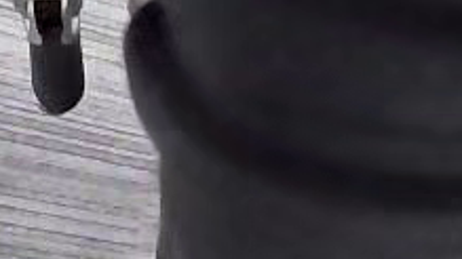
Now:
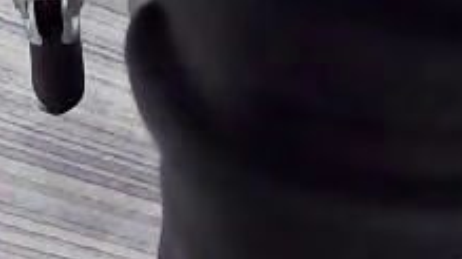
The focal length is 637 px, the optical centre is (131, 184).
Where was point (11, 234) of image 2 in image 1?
out of view
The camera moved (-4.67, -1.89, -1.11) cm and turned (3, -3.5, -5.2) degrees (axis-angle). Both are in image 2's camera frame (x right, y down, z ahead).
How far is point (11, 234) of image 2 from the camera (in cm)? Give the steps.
Match in image 1: out of view, so can't triangulate
Depth by eye ~ 58.4 cm
